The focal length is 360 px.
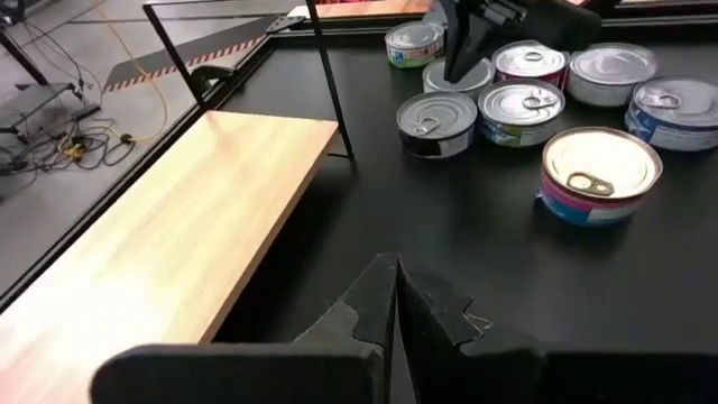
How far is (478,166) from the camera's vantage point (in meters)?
0.378

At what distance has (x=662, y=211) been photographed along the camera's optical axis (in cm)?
30.4

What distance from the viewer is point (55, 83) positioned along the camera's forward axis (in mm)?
2766

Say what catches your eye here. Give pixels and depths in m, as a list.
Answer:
- gold-topped tin (601, 168): 0.295 m

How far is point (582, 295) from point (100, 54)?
4260 millimetres

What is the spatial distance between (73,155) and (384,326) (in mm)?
2857

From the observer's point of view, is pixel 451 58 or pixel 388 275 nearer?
pixel 388 275

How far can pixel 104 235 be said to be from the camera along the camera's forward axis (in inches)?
13.72

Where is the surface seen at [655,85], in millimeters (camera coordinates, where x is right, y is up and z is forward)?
(296, 121, 363)

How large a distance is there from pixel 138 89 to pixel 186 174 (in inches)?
114.42

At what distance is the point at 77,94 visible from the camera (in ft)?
8.976

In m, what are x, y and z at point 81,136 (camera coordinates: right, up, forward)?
(-1.878, 0.463, 2.404)

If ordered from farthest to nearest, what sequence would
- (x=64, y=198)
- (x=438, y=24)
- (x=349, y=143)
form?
(x=64, y=198), (x=438, y=24), (x=349, y=143)

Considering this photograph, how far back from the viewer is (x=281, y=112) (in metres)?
0.522

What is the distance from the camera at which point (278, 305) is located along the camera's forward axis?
31.8 cm

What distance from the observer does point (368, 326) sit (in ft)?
0.207

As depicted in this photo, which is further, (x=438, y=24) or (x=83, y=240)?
(x=438, y=24)

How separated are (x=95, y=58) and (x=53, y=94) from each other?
0.814m
